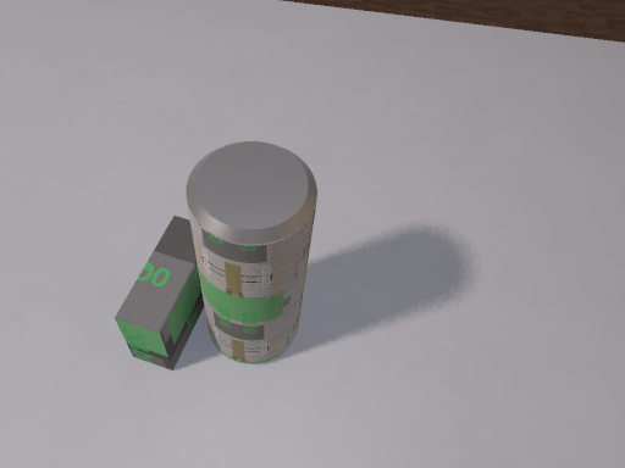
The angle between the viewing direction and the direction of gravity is 34 degrees.
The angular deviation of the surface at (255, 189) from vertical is 90 degrees.
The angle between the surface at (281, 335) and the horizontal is 90 degrees.
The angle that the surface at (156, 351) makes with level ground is 90 degrees.
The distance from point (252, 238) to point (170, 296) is 4 in.
